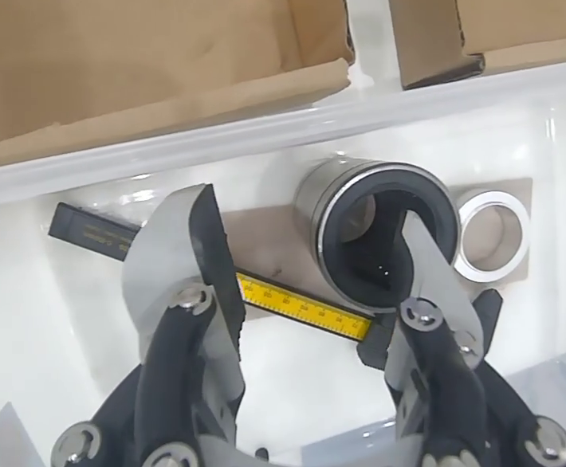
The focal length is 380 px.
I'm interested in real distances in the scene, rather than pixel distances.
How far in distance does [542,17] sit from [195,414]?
23.7cm

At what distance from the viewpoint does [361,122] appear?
0.302 feet

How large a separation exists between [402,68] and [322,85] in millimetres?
86

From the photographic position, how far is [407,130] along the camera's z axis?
0.618 ft

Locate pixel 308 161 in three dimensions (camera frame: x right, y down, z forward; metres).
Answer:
(0.013, -0.035, 0.186)

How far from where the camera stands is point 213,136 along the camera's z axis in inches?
3.42

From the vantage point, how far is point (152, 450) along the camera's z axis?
6.9cm

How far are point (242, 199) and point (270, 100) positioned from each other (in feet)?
0.26

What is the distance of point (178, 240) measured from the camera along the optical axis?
0.363ft

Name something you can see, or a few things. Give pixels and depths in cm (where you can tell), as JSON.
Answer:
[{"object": "small silver ring", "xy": [492, 245]}, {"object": "yellow scale", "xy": [295, 302], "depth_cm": 19.4}, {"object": "black-and-steel bearing sleeve", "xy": [365, 225]}]

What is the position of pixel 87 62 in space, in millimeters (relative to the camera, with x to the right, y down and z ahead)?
(-85, -74, 165)

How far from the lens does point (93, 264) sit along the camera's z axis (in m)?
0.19

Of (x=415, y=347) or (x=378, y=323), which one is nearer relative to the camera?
(x=415, y=347)

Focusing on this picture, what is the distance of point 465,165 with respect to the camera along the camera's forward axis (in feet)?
0.64

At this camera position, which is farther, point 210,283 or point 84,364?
point 84,364

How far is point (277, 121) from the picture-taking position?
0.291ft

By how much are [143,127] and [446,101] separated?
0.08 m

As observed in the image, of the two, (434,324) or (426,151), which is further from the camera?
(426,151)
